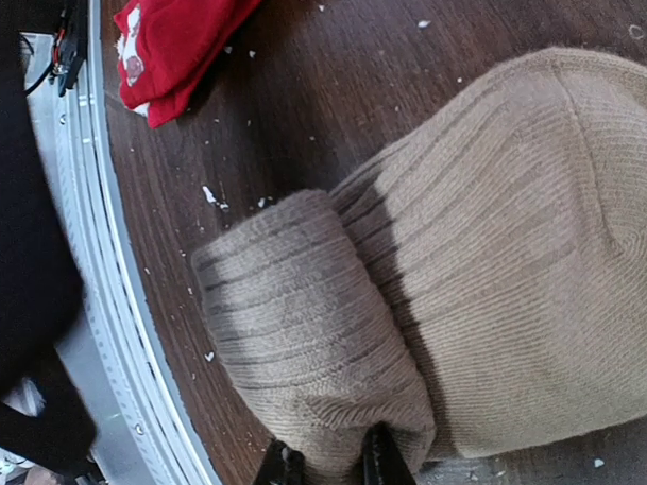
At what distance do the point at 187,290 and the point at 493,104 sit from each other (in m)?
0.144

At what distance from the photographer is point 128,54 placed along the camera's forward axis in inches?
4.88

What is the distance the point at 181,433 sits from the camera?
0.198 m

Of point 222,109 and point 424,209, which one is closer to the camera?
point 424,209

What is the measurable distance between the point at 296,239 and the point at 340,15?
65 millimetres

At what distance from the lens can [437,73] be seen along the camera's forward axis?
7.6cm

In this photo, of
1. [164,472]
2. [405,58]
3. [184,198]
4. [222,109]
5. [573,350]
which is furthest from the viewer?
[164,472]

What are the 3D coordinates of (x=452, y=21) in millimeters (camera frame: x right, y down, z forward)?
(30, -52, 71)

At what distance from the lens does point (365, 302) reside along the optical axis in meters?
0.077

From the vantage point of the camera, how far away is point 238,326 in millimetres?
79

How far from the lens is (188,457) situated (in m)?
0.202

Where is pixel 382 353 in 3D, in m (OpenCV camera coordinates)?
(0.013, 0.024, 0.076)

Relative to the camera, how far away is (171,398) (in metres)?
0.194

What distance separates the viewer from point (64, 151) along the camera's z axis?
0.271m

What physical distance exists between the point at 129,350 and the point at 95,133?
15.7 centimetres

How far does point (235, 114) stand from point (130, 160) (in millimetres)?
99

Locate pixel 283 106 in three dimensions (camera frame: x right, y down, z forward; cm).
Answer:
(-1.3, -4.2, 10.6)

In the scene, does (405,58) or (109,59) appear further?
(109,59)

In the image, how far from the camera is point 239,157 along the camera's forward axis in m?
0.122

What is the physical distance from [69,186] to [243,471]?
272 mm

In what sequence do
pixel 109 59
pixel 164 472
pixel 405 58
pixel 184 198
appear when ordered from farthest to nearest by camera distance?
1. pixel 164 472
2. pixel 109 59
3. pixel 184 198
4. pixel 405 58

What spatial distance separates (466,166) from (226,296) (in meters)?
0.060

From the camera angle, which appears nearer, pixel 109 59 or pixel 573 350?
pixel 573 350
